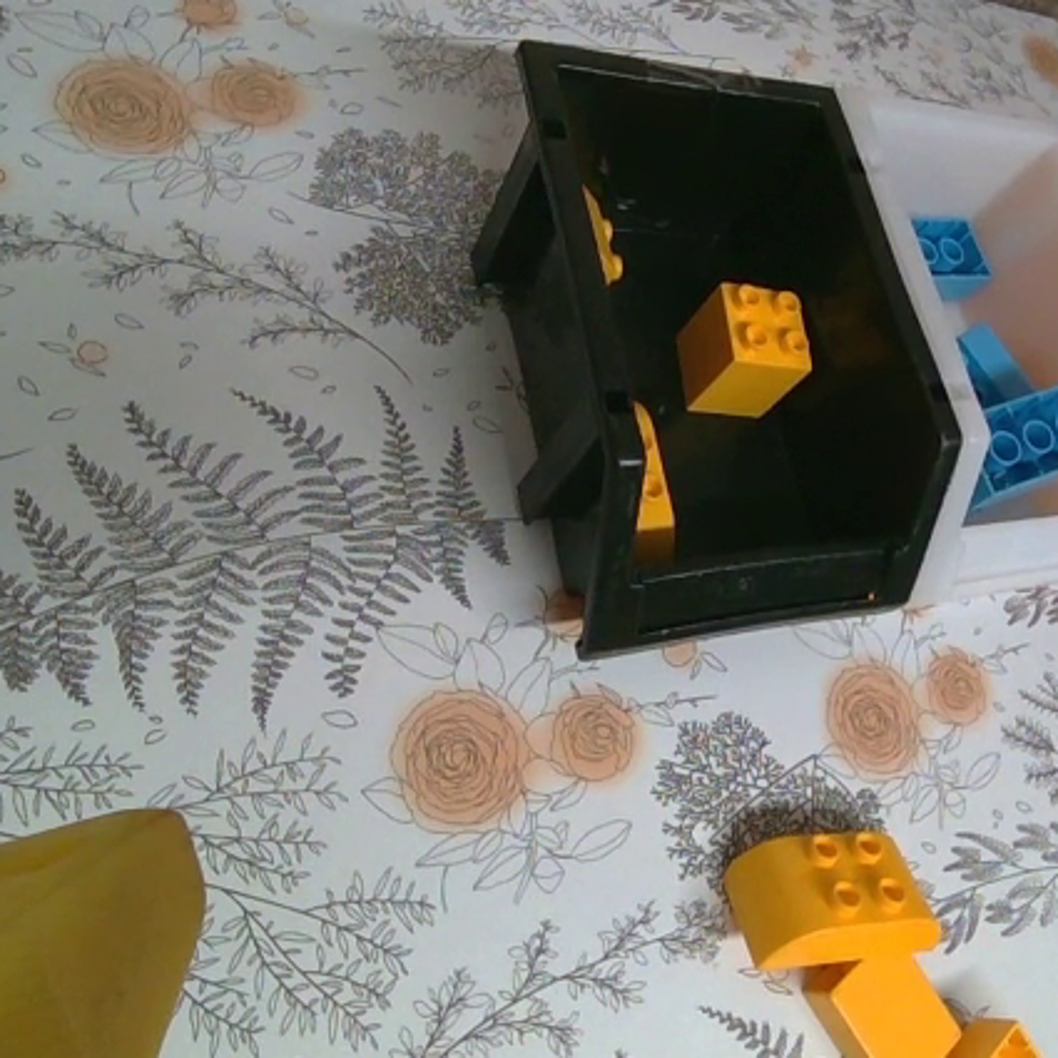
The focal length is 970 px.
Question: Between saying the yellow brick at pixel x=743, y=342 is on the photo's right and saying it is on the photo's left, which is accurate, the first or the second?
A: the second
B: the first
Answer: B: the first

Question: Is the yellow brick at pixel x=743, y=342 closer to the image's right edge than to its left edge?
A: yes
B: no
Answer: A: yes

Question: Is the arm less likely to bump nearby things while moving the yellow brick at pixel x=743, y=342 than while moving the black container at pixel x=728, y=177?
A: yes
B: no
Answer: A: yes

